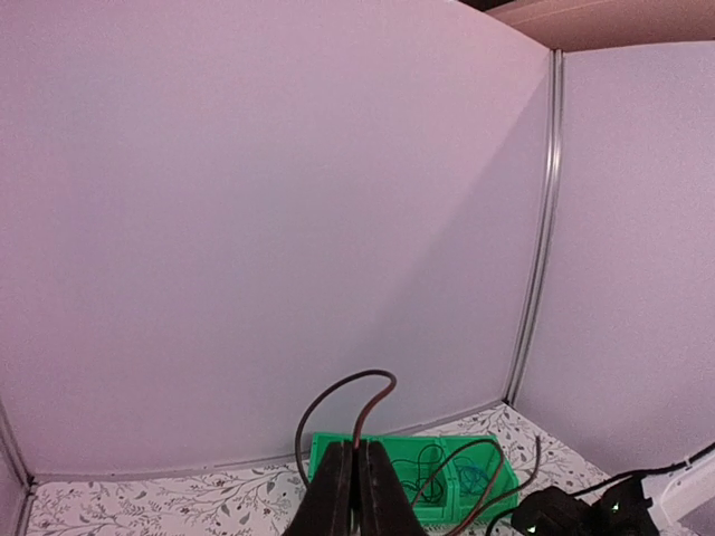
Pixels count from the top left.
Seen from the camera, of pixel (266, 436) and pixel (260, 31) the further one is pixel (266, 436).
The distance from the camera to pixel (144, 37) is 44.1cm.
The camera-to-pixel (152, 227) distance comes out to 52.1cm.
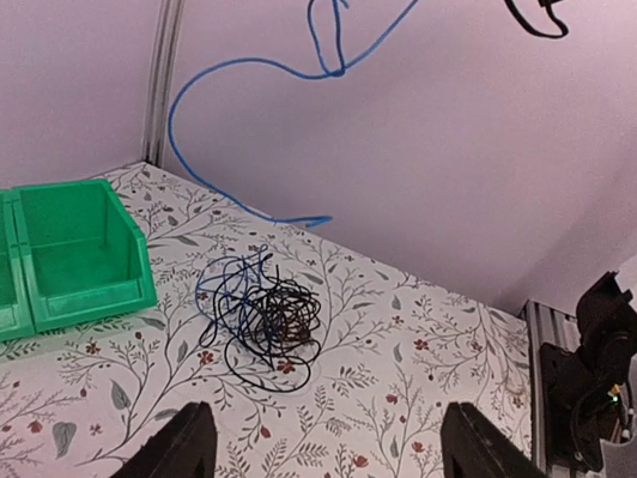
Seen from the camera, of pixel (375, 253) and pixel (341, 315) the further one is pixel (375, 253).
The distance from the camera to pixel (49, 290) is 36.1cm.
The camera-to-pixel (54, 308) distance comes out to 29.8cm.
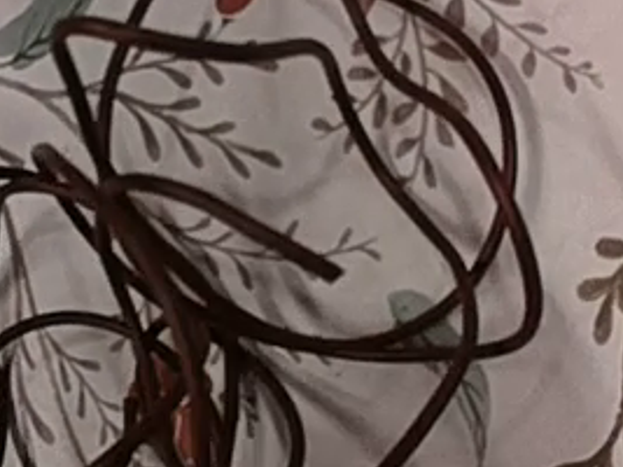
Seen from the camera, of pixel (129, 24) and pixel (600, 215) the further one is pixel (129, 24).
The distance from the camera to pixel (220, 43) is 11.5cm.
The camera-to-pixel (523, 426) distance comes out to 9.9cm.
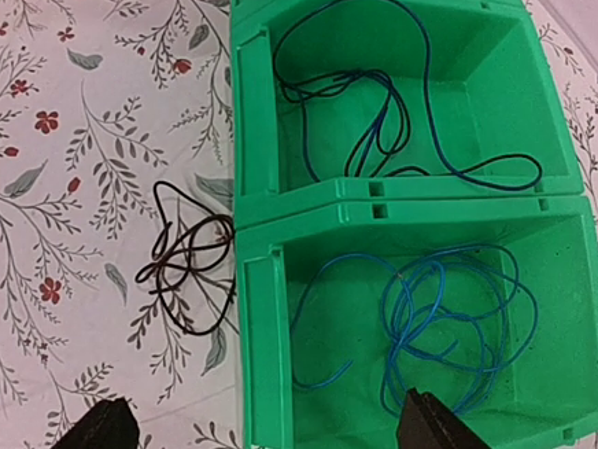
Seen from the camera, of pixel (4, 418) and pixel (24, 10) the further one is pixel (24, 10).
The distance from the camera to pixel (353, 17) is 24.1cm.
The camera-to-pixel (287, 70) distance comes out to 27.9cm.
